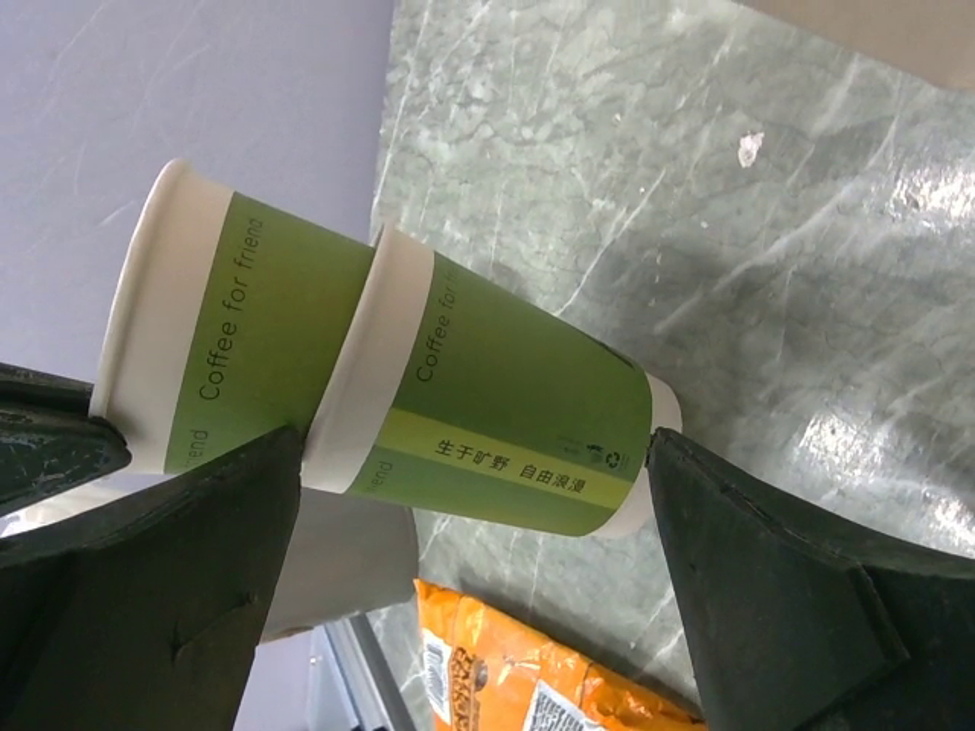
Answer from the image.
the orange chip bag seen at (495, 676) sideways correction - Right: 4 mm.
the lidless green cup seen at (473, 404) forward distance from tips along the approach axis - 7 mm.
